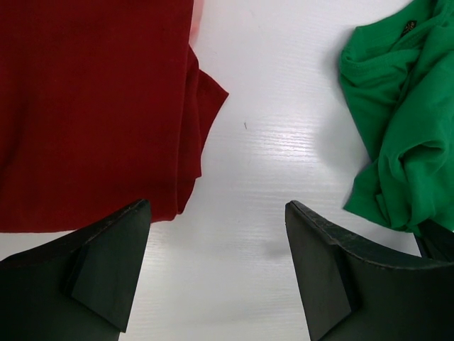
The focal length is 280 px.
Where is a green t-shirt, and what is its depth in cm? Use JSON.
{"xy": [396, 67], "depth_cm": 26.5}
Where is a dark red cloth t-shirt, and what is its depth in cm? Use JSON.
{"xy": [109, 104], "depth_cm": 18.8}
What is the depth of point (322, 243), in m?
0.092
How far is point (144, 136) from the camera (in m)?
0.197
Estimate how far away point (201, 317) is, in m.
0.281
